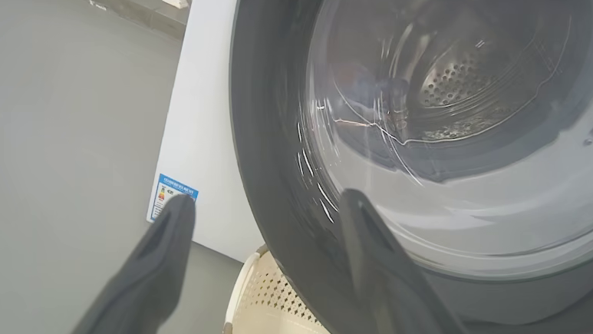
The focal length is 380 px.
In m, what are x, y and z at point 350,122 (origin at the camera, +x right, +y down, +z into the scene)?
(0.071, -0.058, 0.489)

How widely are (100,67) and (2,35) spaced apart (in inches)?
10.66

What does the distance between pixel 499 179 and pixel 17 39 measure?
1191 mm

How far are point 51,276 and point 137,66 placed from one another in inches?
28.53

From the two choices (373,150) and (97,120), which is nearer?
(373,150)

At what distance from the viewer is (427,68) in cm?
44.9

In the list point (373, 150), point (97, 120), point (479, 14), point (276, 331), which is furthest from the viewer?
point (97, 120)

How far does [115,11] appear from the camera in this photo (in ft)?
4.067

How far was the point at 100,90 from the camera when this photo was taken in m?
0.939

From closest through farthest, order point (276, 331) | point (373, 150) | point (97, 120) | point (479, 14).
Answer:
1. point (479, 14)
2. point (373, 150)
3. point (276, 331)
4. point (97, 120)

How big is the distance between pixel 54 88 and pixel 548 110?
0.988 metres

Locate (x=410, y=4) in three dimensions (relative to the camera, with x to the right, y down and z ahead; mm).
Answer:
(126, -180, 413)

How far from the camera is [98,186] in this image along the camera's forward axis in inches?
27.51

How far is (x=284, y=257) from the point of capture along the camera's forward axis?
42.6cm

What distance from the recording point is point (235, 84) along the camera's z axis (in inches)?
17.81

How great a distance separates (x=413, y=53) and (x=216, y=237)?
1.395 feet

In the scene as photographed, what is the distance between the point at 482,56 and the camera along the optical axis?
431 millimetres

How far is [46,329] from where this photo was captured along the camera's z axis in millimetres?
477

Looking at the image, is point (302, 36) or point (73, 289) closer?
point (302, 36)

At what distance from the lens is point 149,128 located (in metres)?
0.890

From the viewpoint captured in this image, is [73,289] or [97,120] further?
[97,120]

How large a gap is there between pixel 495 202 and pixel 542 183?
61 mm

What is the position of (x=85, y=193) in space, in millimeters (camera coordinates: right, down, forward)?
(-391, 50, 673)
